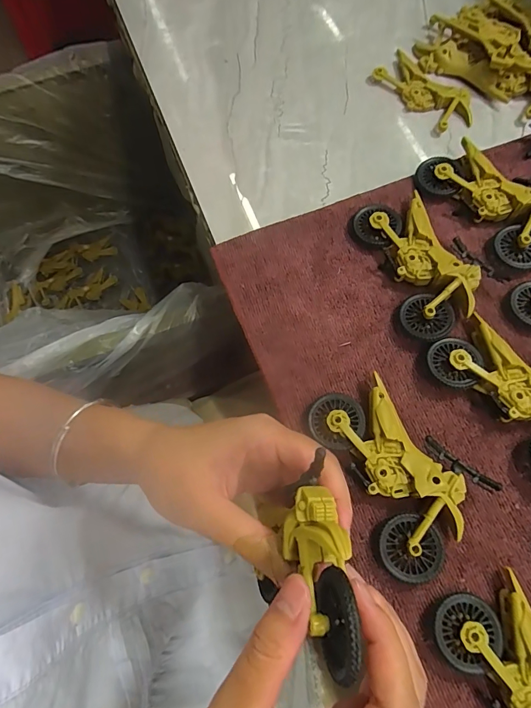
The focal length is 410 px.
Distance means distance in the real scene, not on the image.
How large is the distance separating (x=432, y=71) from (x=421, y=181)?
0.452 ft

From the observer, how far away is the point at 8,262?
73.5 cm

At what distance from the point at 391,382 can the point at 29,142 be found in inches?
24.88

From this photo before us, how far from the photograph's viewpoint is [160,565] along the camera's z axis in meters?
0.312

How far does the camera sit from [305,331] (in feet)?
0.963

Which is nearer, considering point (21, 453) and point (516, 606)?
point (516, 606)

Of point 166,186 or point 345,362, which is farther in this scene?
point 166,186

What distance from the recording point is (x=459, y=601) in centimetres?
22.6

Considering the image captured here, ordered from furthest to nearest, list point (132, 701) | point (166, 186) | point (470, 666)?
point (166, 186)
point (132, 701)
point (470, 666)

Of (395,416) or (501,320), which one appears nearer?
(395,416)

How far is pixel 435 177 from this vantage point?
0.316m

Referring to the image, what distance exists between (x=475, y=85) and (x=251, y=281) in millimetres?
276

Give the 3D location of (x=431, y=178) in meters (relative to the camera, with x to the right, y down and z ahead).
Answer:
(0.131, -0.138, 0.318)

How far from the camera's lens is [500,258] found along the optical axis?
0.980 feet

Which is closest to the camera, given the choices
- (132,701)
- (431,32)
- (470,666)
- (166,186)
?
(470,666)

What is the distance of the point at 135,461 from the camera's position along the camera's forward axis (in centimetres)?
22.5

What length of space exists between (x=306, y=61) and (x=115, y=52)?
31.7cm

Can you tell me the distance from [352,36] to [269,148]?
0.498 ft

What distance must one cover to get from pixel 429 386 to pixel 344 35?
1.146ft

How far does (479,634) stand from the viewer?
21.3 cm

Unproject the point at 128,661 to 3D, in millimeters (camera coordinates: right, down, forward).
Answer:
(-88, 199, 262)

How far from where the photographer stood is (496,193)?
30.4cm

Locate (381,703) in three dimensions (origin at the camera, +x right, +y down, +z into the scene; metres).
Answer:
(0.039, 0.119, 0.137)
